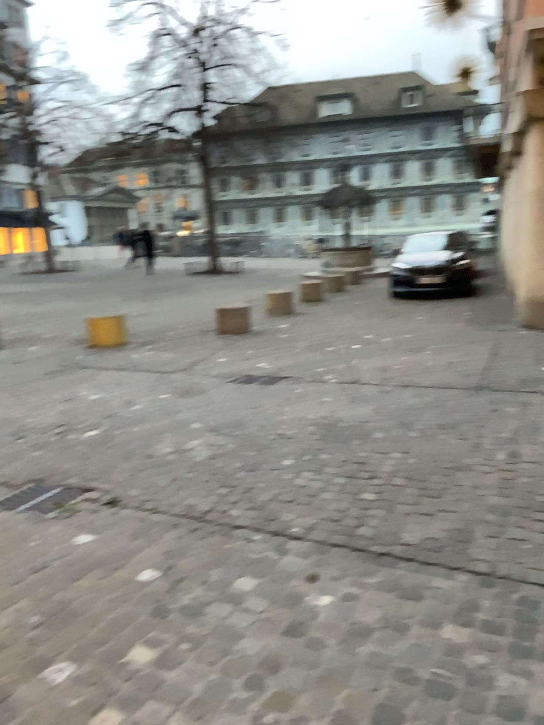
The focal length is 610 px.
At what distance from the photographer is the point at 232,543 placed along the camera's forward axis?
2824mm

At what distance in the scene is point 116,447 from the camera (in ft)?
13.9

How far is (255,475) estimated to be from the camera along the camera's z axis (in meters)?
3.61

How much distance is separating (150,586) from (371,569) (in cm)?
92

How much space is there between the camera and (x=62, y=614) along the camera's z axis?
234 centimetres

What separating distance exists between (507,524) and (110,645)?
182cm

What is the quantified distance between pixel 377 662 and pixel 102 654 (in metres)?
0.93

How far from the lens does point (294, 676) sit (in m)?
1.91

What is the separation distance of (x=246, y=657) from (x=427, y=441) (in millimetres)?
2264

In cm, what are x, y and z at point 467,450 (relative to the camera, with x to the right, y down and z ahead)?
(121, 59, 374)

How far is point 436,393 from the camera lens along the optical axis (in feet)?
16.3

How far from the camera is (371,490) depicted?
3312 mm

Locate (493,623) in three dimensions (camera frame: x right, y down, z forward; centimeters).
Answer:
(79, 95, 215)

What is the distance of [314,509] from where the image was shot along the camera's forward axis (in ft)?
10.3

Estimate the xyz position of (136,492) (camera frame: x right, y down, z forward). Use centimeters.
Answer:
(-77, 79, 348)

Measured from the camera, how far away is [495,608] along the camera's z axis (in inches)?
87.9

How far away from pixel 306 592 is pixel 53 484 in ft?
6.42
